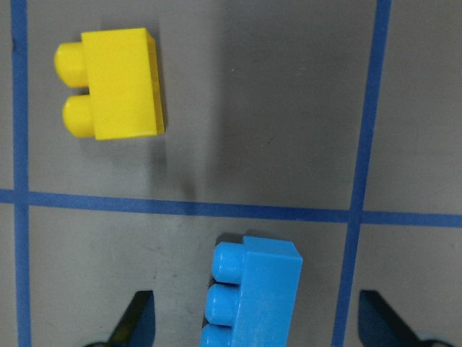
The approach depth from the fingertips to the yellow block seen at x=112, y=61 is about 1.8 inches.
From the hand's current position, the yellow block seen at x=112, y=61 is to the left.
